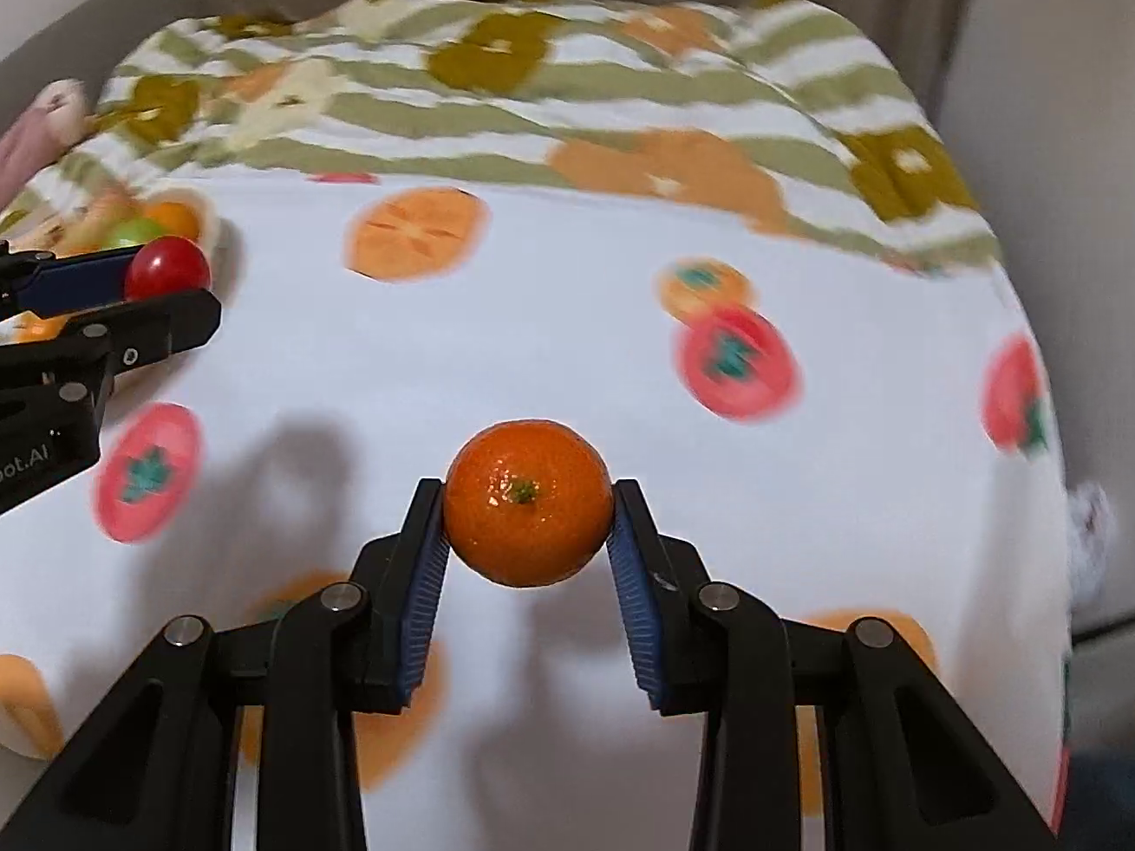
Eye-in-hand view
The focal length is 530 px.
If a gripper meant to grasp the leftmost of the tomato seen at (167, 263) or the tangerine seen at (529, 493) in the image slipped onto the other one, which did it end up grasping?
Options: the tomato | the tangerine
the tangerine
Sweeping upward from the bottom border of the picture, would the tangerine seen at (529, 493) be reached after the tomato seen at (167, 263)?
Options: no | yes
no
Approaching the tangerine seen at (529, 493) to sweep it over to the tomato seen at (167, 263): come at it from the left or right, in camera terms?
Options: right | left
right
